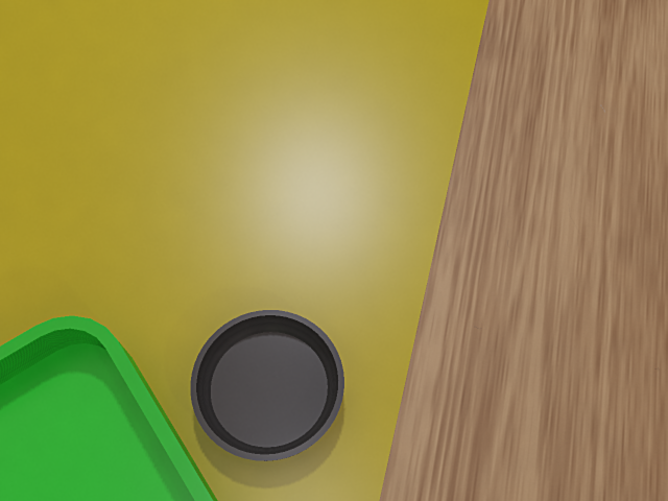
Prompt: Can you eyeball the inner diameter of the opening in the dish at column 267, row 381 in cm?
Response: 7.5 cm

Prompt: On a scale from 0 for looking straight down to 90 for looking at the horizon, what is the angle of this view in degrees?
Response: 26 degrees

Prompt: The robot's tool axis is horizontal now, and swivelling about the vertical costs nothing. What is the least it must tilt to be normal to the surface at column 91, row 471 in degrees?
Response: 90 degrees

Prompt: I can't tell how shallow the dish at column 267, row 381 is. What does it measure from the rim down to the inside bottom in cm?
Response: 1.2 cm

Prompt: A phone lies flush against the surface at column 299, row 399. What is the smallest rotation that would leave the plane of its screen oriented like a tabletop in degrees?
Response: 0 degrees

